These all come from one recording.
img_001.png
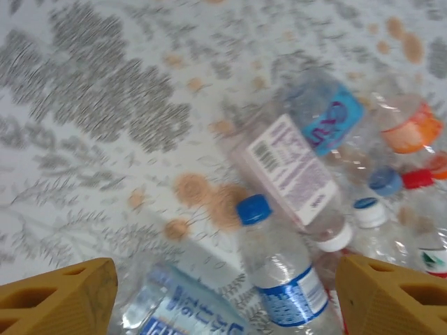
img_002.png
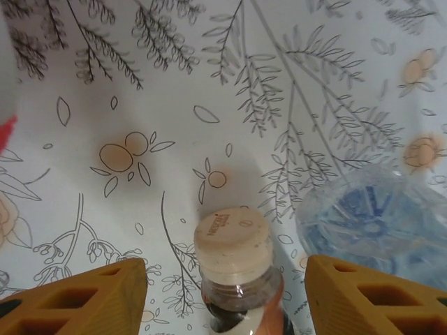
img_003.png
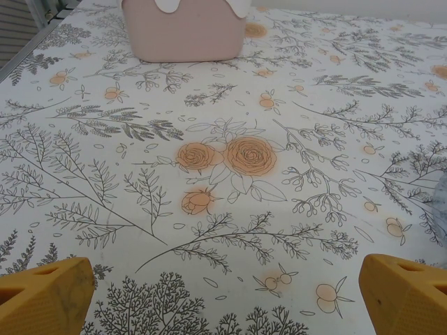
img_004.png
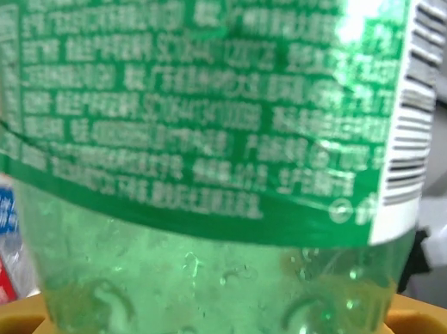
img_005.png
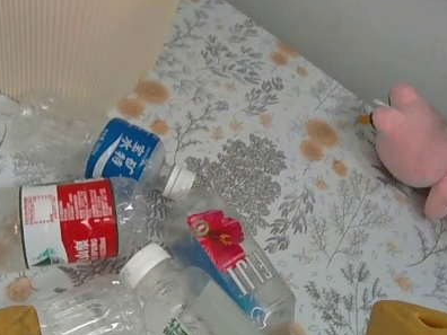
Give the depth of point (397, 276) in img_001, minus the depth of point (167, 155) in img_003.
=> -5.2 inches
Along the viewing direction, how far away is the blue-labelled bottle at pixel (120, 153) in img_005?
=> 14.3 inches
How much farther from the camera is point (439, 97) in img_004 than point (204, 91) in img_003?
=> 16.0 inches
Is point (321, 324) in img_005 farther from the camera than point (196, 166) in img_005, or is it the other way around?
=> point (196, 166) in img_005
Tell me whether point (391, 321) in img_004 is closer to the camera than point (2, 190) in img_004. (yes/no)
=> yes
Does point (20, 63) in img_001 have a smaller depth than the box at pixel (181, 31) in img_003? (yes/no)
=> yes
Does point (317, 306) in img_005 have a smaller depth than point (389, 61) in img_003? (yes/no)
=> no
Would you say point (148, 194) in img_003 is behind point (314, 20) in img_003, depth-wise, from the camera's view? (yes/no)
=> no
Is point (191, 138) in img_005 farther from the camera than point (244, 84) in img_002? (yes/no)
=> yes
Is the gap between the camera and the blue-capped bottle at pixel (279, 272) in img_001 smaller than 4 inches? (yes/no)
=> no
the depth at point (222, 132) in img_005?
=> 20.1 inches
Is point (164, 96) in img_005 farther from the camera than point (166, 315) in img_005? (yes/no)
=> yes
